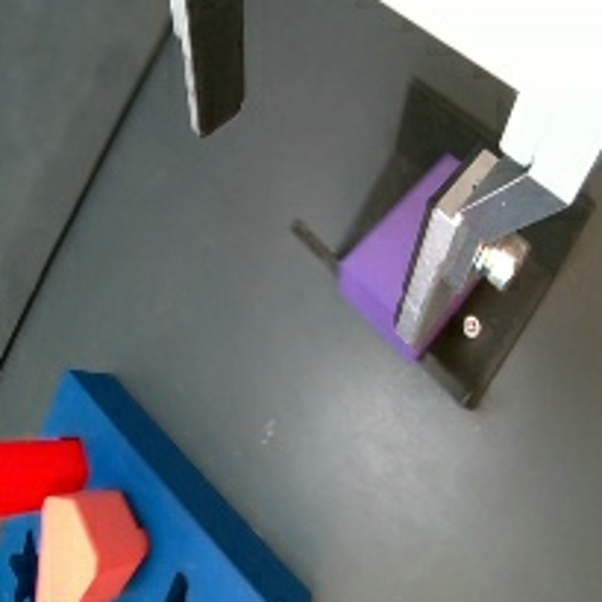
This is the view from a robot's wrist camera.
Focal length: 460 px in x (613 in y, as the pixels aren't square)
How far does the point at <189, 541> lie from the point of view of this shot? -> 29.9 cm.
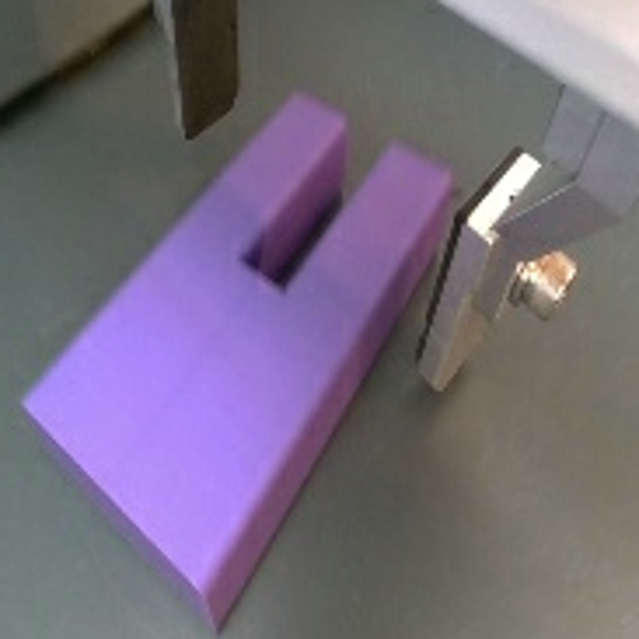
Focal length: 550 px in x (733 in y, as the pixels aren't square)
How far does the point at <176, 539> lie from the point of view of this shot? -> 9.8 cm.
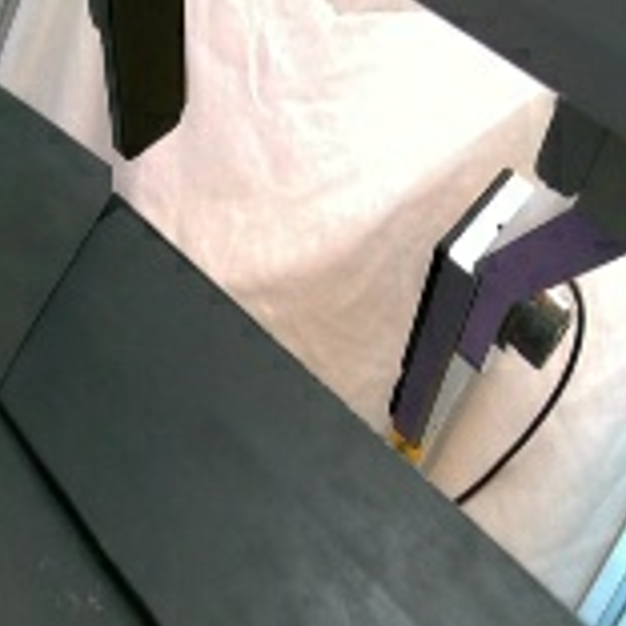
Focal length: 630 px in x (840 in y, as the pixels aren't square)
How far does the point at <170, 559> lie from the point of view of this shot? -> 40.4 cm.
